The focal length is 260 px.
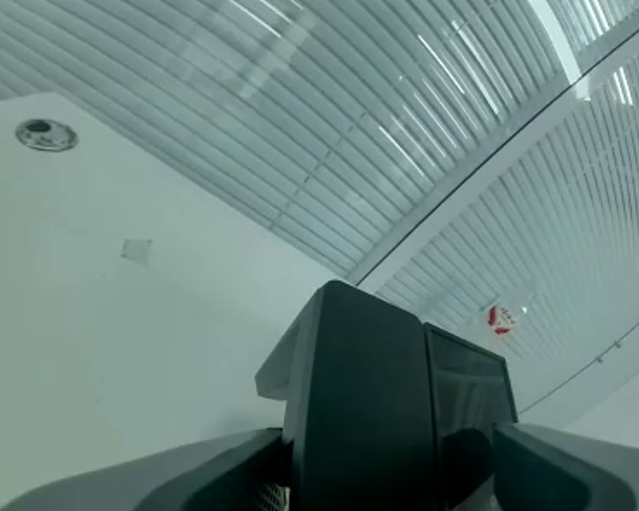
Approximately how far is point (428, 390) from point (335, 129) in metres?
0.323

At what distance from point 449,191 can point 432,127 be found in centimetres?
9.5

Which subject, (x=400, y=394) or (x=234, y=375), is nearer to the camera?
(x=400, y=394)

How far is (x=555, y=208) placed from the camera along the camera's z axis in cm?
36.4

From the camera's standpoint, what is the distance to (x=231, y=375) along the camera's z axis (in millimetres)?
195

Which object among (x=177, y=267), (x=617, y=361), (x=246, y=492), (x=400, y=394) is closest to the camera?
(x=246, y=492)

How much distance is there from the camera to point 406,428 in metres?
0.083

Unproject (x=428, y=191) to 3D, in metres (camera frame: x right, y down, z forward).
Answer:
(0.156, -0.100, 0.365)

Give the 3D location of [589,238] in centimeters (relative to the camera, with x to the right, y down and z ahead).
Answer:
(57.8, -6.8, 38.7)

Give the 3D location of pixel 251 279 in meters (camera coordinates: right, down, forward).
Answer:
(-0.074, 0.025, 0.292)

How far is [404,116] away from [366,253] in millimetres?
207

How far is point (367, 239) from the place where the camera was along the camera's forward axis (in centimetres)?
40.4

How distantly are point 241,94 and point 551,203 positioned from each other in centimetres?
51.7

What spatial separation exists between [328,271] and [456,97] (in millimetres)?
307

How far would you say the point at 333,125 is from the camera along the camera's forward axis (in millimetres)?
327

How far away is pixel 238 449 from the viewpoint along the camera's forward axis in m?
0.074

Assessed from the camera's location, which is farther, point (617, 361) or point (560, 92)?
point (617, 361)

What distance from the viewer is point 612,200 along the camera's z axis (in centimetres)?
34.2

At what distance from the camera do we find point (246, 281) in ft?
0.932

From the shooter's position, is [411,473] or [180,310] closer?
[411,473]

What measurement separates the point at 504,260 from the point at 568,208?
17.1 cm

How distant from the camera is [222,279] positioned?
0.265 metres

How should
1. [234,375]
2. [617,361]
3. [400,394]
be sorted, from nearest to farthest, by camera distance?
[400,394] < [234,375] < [617,361]
